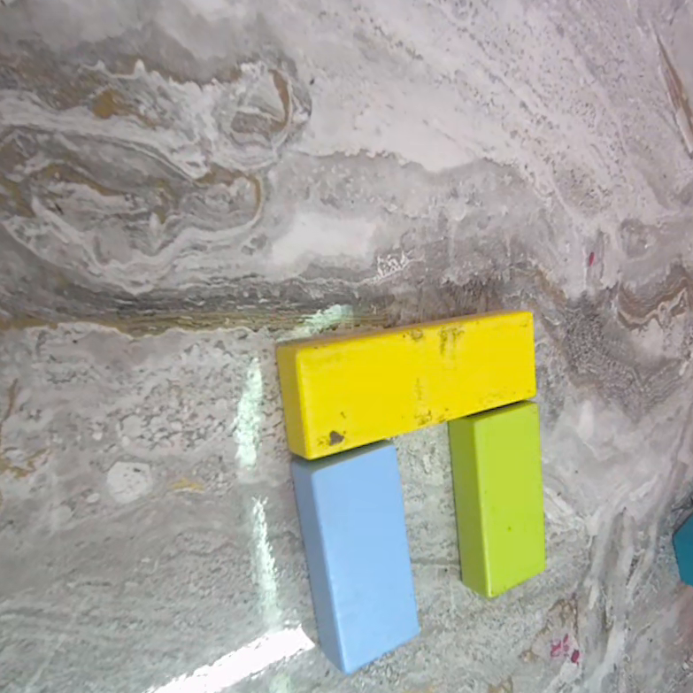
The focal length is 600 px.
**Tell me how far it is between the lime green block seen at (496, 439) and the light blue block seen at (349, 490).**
I get 2.3 inches.

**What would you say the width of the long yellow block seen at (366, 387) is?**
roughly 1.1 inches

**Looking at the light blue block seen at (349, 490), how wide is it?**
Best guess: 1.2 inches.

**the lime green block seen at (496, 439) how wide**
Looks like 1.3 inches.

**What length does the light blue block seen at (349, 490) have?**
2.4 inches or so.

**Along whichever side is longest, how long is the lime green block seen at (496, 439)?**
2.4 inches.

